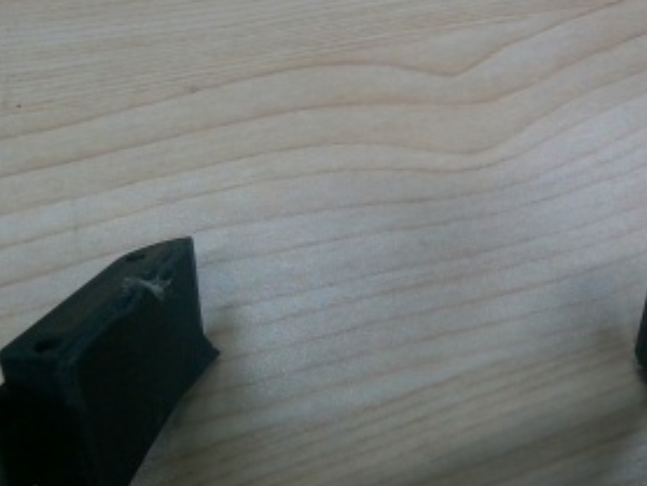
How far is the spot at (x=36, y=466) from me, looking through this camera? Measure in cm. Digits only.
6.6
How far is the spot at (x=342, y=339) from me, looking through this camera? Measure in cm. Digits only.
10.0
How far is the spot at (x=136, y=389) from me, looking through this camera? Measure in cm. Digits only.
7.3
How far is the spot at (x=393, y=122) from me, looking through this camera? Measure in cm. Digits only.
12.3
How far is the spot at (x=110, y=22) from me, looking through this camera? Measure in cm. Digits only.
14.6
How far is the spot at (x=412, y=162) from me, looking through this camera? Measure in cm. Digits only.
11.7
